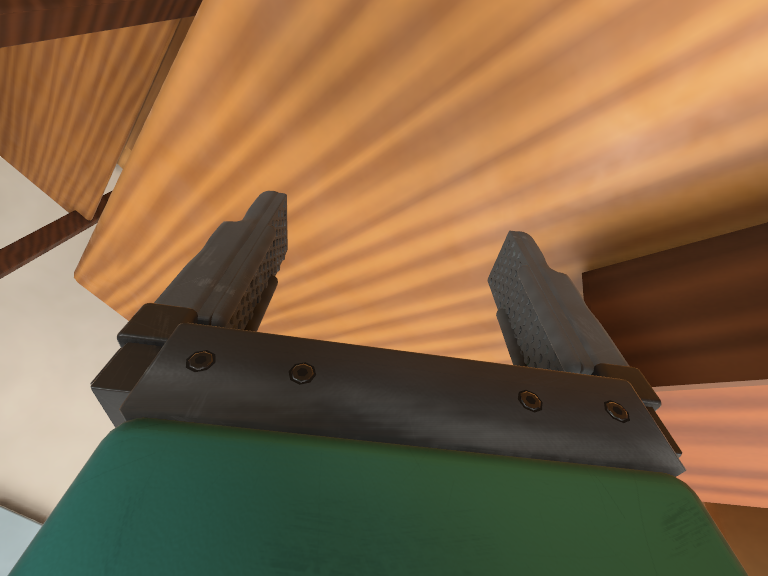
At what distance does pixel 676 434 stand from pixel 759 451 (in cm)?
2.7

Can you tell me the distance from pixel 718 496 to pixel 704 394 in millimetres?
86

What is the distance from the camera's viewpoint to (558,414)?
0.063 m

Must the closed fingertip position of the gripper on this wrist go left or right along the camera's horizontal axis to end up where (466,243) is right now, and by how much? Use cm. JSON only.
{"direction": "right", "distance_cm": 4.6}

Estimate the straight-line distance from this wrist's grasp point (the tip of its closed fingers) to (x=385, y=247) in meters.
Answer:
0.085

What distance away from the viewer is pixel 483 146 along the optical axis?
0.170 metres

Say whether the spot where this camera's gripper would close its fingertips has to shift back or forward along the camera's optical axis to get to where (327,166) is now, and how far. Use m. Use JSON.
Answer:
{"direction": "forward", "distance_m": 0.058}

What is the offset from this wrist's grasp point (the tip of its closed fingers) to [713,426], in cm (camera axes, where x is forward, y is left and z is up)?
(-1.3, -13.0, -7.8)

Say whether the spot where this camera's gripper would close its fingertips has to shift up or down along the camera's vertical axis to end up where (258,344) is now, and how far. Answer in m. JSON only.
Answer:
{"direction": "down", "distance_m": 0.032}

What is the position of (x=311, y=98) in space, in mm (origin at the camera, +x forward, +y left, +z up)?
(184, 39, 103)

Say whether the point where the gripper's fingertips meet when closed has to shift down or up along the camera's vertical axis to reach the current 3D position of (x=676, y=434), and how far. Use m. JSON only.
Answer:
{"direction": "down", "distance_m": 0.086}

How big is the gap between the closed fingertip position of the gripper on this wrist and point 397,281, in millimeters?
105

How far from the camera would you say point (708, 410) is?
0.134 meters

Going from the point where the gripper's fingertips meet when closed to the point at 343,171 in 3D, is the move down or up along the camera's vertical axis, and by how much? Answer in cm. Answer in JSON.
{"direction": "up", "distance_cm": 5.0}

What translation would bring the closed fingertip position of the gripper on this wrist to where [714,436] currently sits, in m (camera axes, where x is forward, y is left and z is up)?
(-0.009, -0.134, -0.084)

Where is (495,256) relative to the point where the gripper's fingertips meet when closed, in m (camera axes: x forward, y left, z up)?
(0.058, -0.064, -0.002)

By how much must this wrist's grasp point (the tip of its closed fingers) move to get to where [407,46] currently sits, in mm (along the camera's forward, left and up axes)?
(1, -6, 87)

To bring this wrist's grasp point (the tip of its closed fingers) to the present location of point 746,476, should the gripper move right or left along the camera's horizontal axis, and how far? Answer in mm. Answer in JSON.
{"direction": "right", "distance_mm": 157}

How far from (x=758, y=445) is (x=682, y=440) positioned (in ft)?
0.077

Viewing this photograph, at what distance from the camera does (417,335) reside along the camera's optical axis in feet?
0.951
